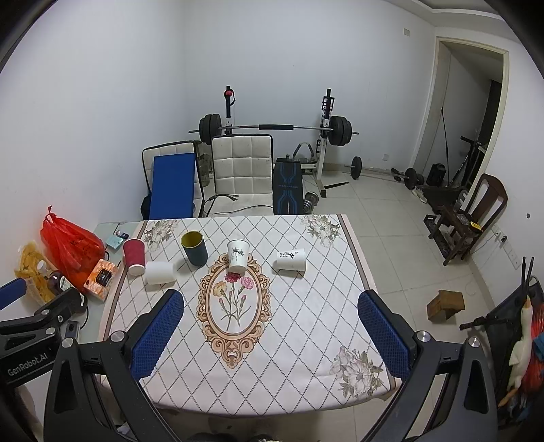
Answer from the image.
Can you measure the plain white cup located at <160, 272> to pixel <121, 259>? approx. 265 millimetres
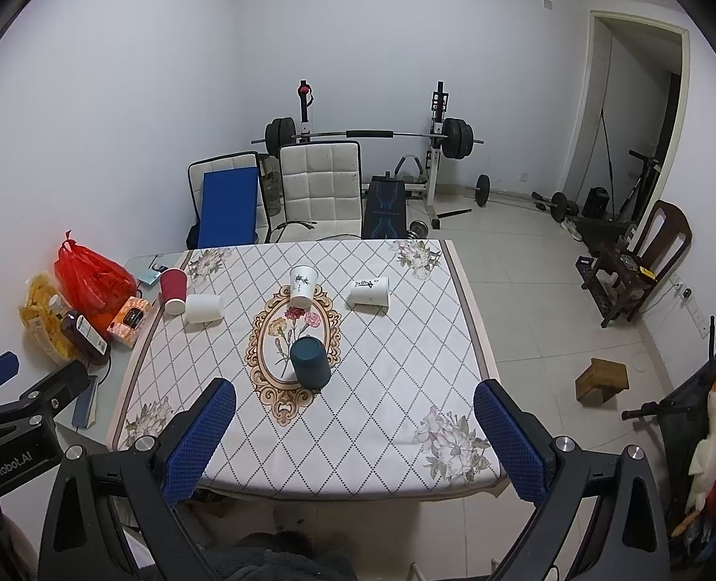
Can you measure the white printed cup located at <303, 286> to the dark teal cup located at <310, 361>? approx. 232 millimetres
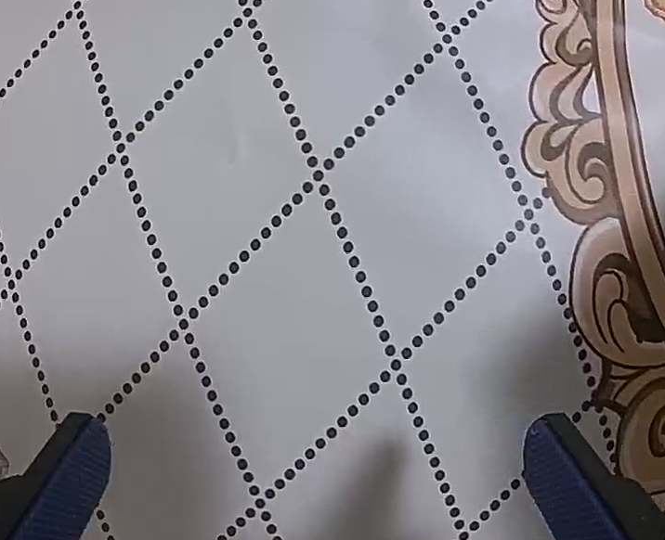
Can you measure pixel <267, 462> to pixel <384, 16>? approx. 151 millimetres
